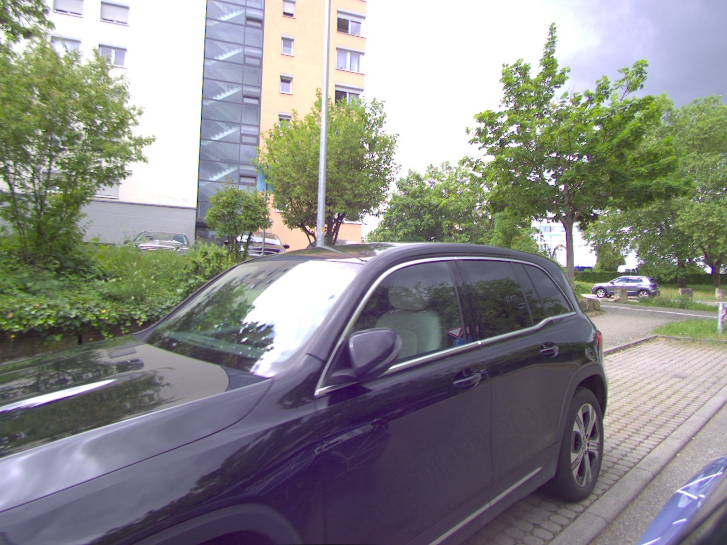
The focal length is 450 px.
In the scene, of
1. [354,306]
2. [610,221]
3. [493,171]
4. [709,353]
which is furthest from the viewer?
[610,221]

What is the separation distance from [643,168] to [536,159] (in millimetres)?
3248

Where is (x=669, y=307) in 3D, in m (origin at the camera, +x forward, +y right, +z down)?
(17.75, 11.34, 1.24)

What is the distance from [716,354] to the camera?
857cm

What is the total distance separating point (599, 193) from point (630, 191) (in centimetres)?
109

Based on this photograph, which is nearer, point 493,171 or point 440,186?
point 493,171

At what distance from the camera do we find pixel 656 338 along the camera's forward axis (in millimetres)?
10647

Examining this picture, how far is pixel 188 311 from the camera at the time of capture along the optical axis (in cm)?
259

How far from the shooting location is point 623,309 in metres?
16.5

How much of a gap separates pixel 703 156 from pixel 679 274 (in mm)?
10243

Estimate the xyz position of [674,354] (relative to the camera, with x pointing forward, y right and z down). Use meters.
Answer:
(8.56, 5.55, 1.40)

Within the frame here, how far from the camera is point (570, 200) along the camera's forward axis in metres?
17.4

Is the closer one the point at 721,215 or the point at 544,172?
the point at 544,172

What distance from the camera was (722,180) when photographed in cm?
4326

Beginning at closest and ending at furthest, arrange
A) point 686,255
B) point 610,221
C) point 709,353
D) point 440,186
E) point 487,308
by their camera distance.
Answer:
point 487,308, point 709,353, point 686,255, point 610,221, point 440,186

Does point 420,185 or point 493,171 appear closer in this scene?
point 493,171

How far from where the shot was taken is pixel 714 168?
39795 millimetres

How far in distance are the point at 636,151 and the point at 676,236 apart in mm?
36733

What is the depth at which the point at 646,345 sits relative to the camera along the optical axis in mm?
9496

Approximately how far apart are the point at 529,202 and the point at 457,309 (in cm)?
1631

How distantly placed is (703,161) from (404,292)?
48.0 metres

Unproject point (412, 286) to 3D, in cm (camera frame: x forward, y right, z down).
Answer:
(254, 27, 7)

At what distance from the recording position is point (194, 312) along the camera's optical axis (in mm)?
2691
